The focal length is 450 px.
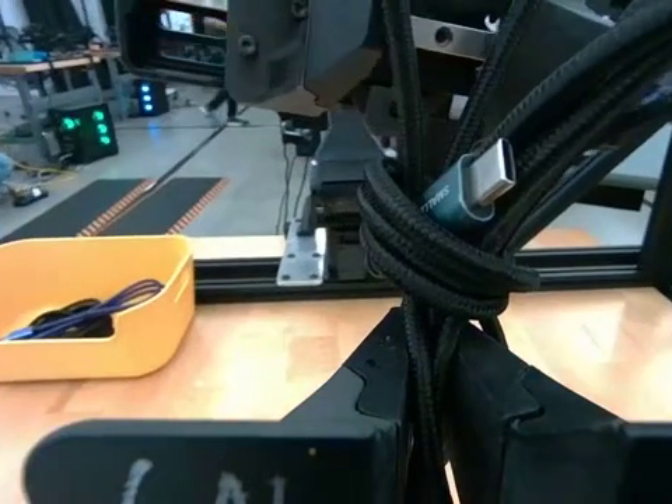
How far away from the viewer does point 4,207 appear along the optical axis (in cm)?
332.7

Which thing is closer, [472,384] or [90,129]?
[472,384]

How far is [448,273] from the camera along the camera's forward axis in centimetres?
7.9

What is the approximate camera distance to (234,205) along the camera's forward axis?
3.206 metres

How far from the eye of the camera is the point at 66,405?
38.6 centimetres

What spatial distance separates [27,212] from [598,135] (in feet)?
12.487

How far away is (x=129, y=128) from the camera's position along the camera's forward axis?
547.5 centimetres

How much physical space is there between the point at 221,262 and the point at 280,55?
444mm

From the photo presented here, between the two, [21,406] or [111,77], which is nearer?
[21,406]

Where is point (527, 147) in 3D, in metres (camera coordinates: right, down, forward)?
(0.032, -0.017, 0.073)

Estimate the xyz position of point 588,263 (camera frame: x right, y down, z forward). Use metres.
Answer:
(0.314, 0.015, 0.535)

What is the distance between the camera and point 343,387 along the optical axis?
6.7 centimetres

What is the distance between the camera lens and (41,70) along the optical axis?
13.557 ft

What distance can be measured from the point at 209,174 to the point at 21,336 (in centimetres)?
360.5

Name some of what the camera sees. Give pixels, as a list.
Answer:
- black coiled USB-C cable [450, 238]

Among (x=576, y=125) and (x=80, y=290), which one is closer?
(x=576, y=125)

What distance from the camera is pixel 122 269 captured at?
49.3cm

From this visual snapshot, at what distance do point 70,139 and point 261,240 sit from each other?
4339mm
